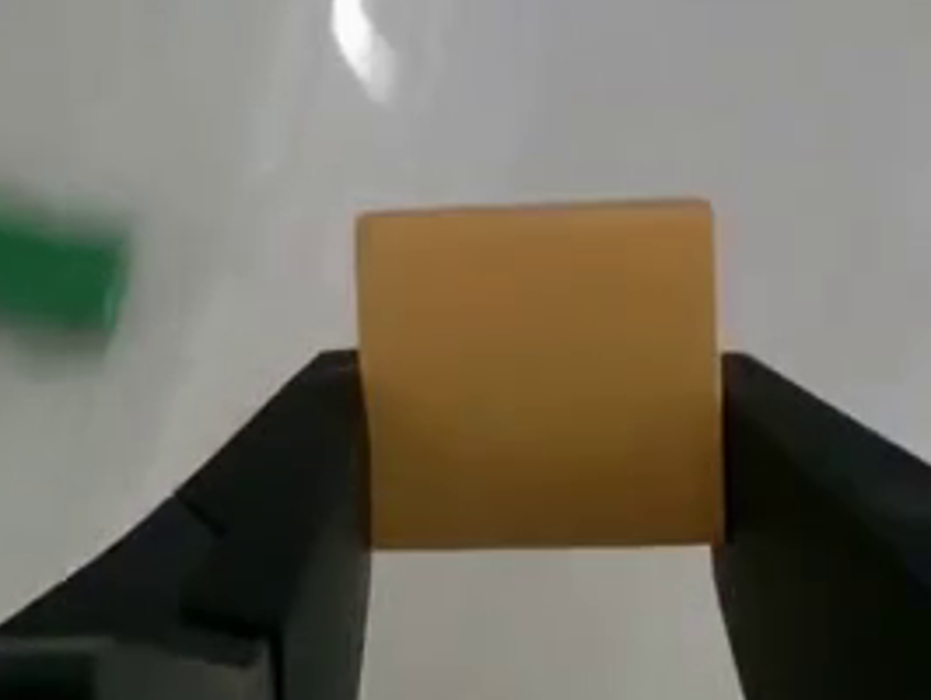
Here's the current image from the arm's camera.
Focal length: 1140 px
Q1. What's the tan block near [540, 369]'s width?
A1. Approximately 2.8 cm.

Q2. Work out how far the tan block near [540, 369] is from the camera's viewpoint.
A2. Approximately 9.0 cm.

